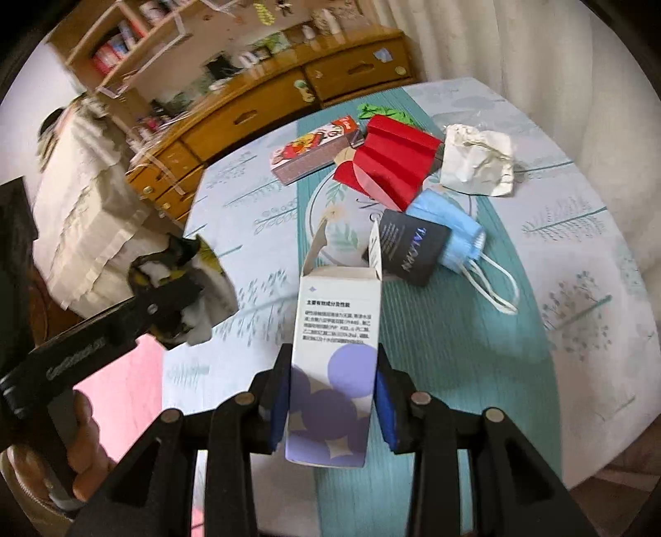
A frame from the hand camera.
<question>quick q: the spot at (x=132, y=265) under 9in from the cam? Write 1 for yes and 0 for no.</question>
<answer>1</answer>
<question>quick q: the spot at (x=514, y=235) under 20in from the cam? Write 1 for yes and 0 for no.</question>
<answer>1</answer>
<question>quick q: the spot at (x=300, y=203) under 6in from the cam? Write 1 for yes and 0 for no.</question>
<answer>0</answer>
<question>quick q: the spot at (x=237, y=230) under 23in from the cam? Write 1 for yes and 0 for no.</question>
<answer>1</answer>
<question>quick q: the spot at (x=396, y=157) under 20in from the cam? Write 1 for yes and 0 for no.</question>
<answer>1</answer>
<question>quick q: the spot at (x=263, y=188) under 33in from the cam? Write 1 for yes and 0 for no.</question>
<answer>1</answer>
